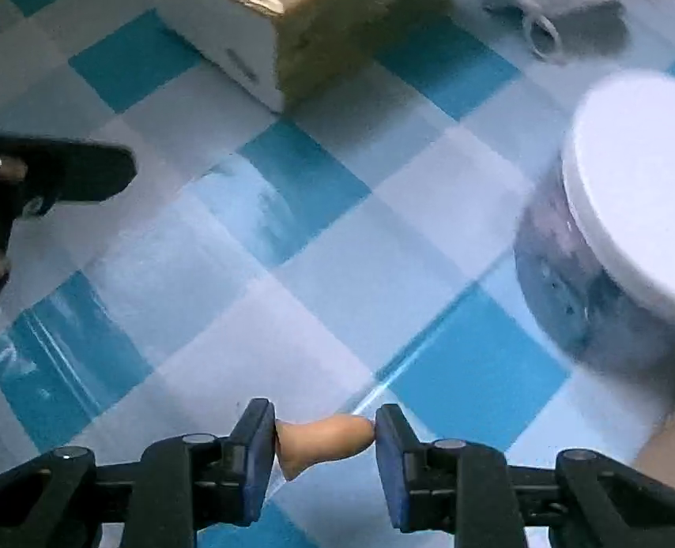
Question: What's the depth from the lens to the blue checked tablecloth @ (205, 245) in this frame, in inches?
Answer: 9.2 in

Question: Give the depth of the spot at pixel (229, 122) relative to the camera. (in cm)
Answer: 25.9 cm

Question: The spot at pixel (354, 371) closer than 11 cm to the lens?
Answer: no

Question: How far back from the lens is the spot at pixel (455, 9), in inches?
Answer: 11.8 in

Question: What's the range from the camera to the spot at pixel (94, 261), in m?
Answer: 0.227 m

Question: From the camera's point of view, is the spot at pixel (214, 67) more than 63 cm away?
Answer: no

